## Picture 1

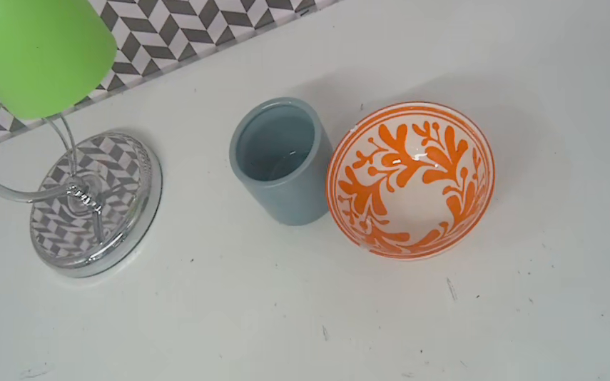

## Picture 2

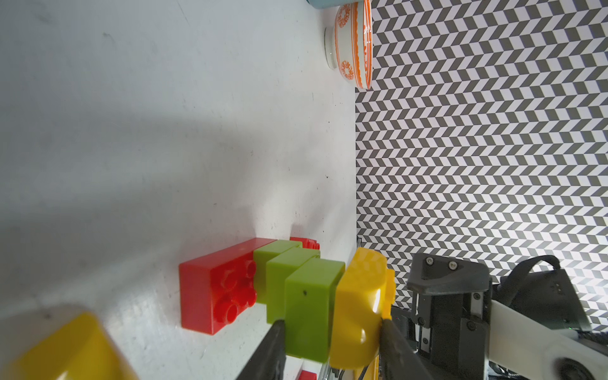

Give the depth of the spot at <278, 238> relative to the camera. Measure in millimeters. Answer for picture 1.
398 mm
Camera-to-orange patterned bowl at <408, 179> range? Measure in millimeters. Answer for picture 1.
361 mm
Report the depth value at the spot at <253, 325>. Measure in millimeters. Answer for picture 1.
372 mm
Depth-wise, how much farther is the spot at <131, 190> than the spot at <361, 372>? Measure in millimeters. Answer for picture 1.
117 mm
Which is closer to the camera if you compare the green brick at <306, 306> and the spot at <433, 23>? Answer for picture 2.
the green brick at <306, 306>
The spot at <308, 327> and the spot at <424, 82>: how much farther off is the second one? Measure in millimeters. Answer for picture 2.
458 mm
